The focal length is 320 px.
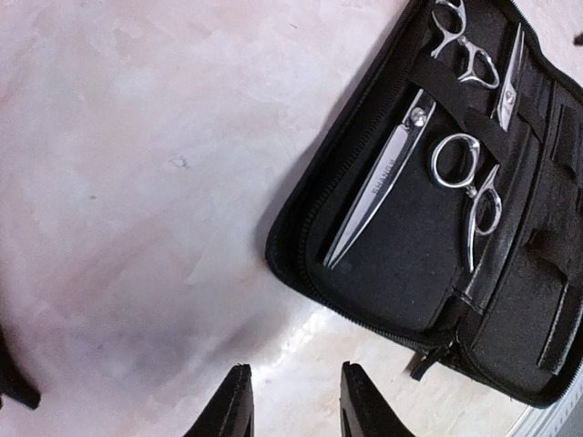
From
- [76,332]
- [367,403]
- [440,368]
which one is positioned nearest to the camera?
[367,403]

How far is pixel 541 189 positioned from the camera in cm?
15.4

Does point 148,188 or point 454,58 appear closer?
point 148,188

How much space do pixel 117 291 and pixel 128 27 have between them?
103mm

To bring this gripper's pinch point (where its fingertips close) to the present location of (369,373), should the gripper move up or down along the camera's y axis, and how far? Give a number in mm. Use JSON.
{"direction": "down", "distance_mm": 22}

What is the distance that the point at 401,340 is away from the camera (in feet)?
0.429

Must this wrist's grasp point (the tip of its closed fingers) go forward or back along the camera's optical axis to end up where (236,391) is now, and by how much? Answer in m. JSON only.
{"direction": "back", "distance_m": 0.019}

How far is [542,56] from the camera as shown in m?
0.154

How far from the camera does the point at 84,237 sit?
3.96 inches

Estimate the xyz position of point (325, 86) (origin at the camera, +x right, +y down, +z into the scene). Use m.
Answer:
(0.014, -0.054, 0.124)

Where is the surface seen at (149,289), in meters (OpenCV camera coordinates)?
(-0.052, 0.026, 0.108)

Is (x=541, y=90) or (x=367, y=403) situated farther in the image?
(x=541, y=90)

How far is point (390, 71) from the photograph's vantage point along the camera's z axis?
123 mm

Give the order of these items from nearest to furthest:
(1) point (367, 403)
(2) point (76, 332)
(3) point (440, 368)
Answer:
(1) point (367, 403), (2) point (76, 332), (3) point (440, 368)

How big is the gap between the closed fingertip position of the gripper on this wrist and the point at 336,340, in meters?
0.040

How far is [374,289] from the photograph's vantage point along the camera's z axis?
0.125 meters

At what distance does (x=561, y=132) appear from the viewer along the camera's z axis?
0.516 feet

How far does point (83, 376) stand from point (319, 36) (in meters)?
0.173

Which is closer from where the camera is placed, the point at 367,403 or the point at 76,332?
the point at 367,403

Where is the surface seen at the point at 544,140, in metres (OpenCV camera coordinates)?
(0.160, -0.050, 0.157)

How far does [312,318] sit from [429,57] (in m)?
0.126

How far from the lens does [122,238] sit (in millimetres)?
105

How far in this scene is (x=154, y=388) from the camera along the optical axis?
10.9 centimetres

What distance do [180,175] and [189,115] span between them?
0.074 ft

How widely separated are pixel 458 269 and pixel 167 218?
0.423 feet

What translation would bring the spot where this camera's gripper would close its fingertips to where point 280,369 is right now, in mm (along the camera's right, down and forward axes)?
(-6, 11, 29)

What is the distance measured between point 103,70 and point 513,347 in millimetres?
247
